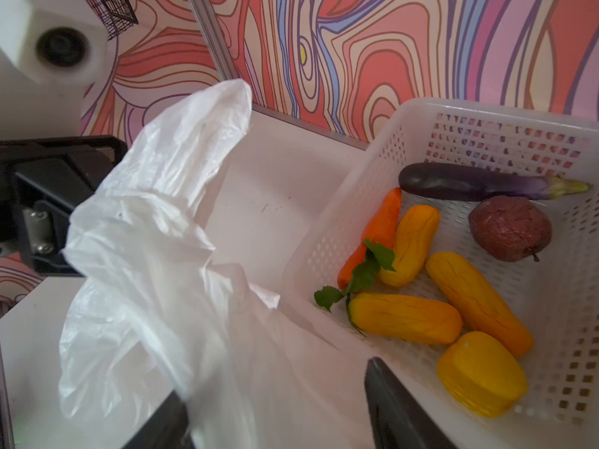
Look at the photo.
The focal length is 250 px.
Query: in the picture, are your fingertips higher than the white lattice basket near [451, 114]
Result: no
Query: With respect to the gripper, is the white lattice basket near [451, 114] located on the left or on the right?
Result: right
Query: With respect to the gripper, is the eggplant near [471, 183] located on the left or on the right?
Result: right
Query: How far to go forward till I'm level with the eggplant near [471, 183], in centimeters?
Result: 27.6 cm
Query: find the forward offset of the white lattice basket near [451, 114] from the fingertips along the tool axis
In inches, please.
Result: 13.0 in
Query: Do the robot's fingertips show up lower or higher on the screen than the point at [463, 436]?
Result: higher
